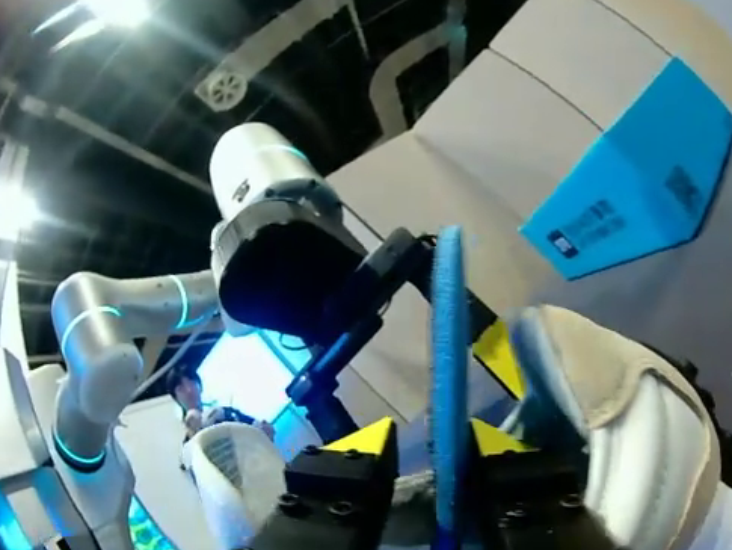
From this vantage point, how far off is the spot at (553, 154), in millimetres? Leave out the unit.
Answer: 1554
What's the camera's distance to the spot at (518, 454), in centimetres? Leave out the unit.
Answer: 7.4
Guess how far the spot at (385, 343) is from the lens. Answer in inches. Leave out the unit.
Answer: 69.7
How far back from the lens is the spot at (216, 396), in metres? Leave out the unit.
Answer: 1.920
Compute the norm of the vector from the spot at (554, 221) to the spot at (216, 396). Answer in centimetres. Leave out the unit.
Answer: 220.6
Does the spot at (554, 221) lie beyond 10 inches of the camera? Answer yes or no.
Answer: Yes.
